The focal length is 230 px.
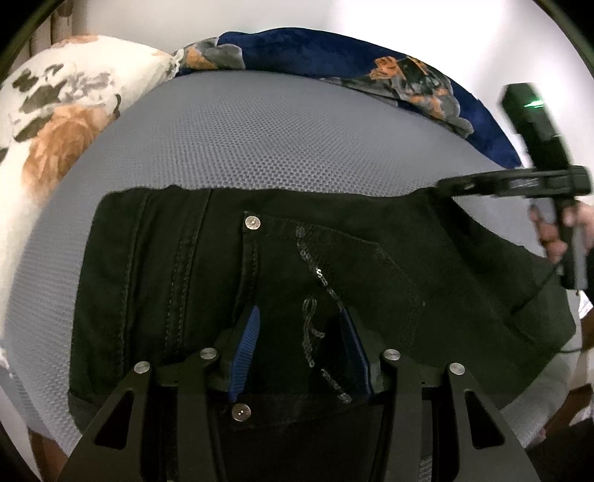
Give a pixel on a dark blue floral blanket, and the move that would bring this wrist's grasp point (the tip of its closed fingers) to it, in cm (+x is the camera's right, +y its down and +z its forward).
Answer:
(371,66), offset (14.3, -39.6, 19.7)

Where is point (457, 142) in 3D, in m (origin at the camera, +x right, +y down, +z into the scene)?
(0.369, -0.250, 0.393)

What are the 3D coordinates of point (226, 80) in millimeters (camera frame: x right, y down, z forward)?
(-134, -317, 327)

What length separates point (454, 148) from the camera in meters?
0.371

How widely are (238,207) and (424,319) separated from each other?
15.8 cm

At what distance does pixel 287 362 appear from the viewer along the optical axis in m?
0.122

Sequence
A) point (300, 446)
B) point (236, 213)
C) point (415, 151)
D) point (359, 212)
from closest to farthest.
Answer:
1. point (300, 446)
2. point (236, 213)
3. point (359, 212)
4. point (415, 151)

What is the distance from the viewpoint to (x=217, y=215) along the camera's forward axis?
0.148 meters

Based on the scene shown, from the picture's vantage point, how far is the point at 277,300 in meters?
0.136

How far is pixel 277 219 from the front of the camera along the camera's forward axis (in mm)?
161

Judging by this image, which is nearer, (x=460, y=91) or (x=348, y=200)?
(x=348, y=200)

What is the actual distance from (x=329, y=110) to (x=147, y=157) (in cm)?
27.8

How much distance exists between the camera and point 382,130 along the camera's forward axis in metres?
0.323

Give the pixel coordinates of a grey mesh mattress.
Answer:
(278, 141)

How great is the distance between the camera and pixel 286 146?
0.256 meters

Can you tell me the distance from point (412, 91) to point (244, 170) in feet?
1.338

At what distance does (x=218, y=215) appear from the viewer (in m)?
0.148

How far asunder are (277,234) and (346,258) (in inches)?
2.09

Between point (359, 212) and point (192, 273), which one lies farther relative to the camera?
point (359, 212)

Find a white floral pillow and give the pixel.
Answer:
(48, 122)
